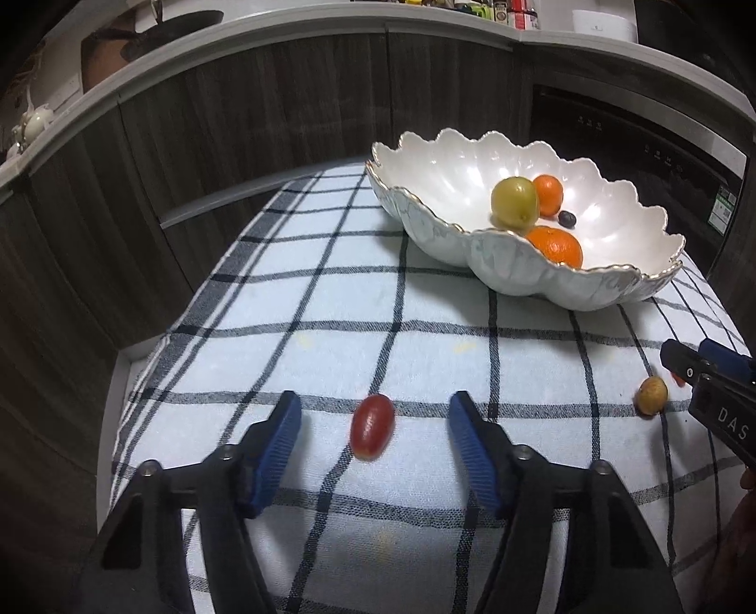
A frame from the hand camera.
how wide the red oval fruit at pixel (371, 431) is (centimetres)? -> 1.8
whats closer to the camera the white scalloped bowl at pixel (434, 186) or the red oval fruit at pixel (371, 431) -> red oval fruit
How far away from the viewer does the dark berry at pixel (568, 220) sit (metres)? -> 0.234
